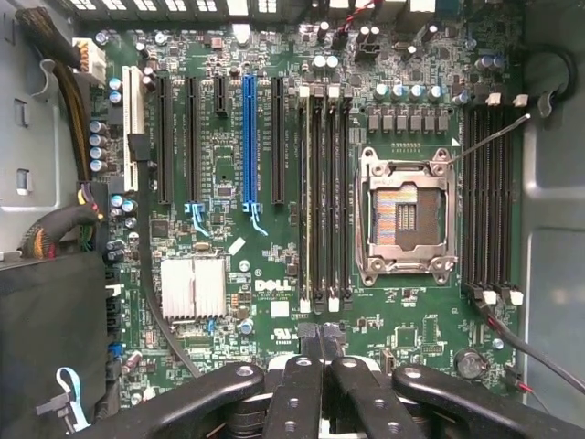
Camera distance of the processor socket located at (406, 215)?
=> About 27.0 cm.
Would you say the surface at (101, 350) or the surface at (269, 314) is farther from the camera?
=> The surface at (269, 314).
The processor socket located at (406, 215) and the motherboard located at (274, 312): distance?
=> About 12.3 cm.
